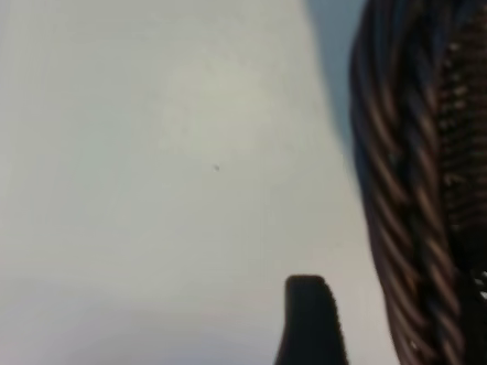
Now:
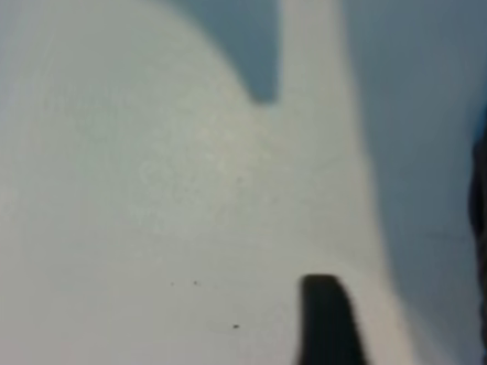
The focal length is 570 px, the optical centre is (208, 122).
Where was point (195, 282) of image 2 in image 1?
[186, 142]
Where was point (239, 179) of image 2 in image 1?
[217, 52]
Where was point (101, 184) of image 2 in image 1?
[112, 58]
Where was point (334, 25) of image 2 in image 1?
out of view
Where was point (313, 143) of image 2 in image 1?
[272, 21]
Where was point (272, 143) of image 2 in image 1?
[241, 21]
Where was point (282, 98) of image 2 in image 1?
out of view
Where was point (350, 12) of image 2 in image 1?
out of view
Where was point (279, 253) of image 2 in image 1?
[250, 115]
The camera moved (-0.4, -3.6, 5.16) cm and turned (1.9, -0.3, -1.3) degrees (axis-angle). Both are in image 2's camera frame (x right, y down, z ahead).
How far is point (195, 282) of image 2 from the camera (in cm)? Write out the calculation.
Match in image 1: (186, 142)
Lens distortion: small
With the camera's turn undone = (186, 142) rotated by (-1.9, 0.3, 1.3) degrees = (188, 160)
Disparity in y = 160 - 282 = -122 px
Pixels from centre = 160 - 122 = 38 px
Depth = (focal length · move down - pixels from centre · move ahead) / disparity = (570 · (-3.6) - 38 · 5.16) / (-122) = (-2052 - 196.08) / (-122) = -2248.08 / (-122) = 18.4 cm
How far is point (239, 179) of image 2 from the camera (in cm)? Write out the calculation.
Match in image 1: (217, 52)
Lens distortion: small
With the camera's turn undone = (217, 52) rotated by (-1.9, 0.3, 1.3) degrees = (221, 71)
Disparity in y = 71 - 179 = -108 px
Pixels from centre = 71 - 122 = -51 px
Depth = (focal length · move down - pixels from centre · move ahead) / disparity = (570 · (-3.6) - (-51) · 5.16) / (-108) = (-2052 - (-263.16)) / (-108) = -1788.84 / (-108) = 16.6 cm
